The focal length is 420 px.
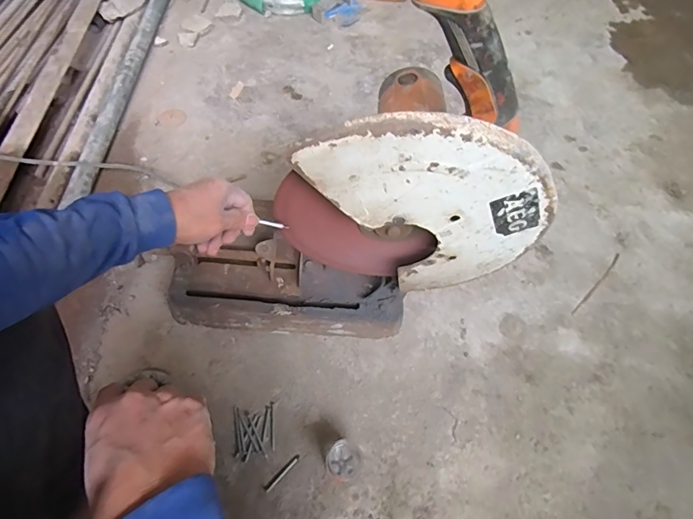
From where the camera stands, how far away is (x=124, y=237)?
1.237ft

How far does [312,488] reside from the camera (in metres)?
0.730

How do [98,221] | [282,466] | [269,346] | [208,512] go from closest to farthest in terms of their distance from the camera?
[208,512] → [98,221] → [282,466] → [269,346]

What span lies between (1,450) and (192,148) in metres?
0.822

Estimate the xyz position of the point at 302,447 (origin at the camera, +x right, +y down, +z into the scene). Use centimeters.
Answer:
(-7.9, 32.1, 75.5)

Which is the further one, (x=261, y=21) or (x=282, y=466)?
(x=261, y=21)

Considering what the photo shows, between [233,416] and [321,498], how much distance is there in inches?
7.76

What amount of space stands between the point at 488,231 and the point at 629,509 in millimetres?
595

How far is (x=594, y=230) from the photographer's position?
103.7 cm

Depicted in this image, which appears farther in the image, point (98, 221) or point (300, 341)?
point (300, 341)

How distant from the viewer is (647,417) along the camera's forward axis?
2.783 ft

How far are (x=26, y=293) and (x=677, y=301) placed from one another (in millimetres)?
1179

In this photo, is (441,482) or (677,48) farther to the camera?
(677,48)

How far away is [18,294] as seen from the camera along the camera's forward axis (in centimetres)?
32.6

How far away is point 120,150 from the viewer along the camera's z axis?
101.4 cm

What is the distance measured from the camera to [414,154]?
0.406 metres

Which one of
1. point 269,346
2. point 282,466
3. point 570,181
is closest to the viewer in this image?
point 282,466

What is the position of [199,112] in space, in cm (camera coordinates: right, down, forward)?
(-41.0, -40.9, 110.7)

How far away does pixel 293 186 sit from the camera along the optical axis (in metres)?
0.497

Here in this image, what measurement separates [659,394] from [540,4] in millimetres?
1391

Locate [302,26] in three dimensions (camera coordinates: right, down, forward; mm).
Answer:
(-147, -773, 1323)

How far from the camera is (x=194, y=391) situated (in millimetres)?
773

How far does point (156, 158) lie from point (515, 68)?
1.136 m
